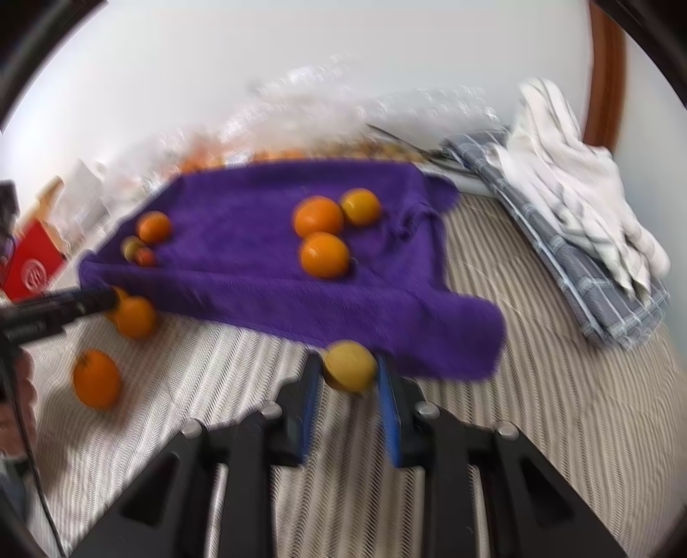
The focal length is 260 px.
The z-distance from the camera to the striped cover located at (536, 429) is 10.6 cm.
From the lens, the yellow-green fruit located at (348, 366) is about 10.7 cm away.
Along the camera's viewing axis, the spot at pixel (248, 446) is 6.0 cm out.
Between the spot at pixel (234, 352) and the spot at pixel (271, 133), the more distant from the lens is the spot at pixel (271, 133).
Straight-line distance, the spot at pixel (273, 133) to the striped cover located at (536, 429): 45.6 cm.
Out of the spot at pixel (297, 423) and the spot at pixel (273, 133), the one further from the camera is the spot at pixel (273, 133).
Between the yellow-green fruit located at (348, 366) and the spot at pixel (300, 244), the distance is 13.4 cm.
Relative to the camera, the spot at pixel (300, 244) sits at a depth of 21.5 cm.
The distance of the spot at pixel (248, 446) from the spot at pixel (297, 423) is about 1.8 cm.
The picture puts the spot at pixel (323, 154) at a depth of 33.2 cm.
